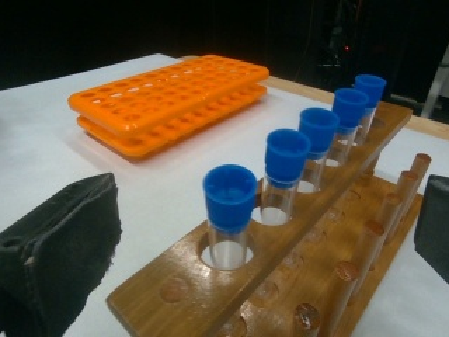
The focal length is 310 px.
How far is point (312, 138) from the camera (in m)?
0.128
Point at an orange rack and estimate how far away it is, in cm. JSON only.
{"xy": [145, 110], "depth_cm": 32.5}
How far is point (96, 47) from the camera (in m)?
1.174
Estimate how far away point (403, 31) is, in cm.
142.3
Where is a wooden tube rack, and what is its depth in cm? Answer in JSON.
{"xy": [180, 298], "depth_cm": 10.4}
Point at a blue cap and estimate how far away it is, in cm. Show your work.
Pixel: (230, 181)
Edges: (230, 164), (230, 232)
Apparent size = 232 − 164 = 68 px
Physical size ≈ 2.2 cm
Depth = focal length × physical size ÷ apparent size = 310 × 2.2 ÷ 68 = 10.0 cm
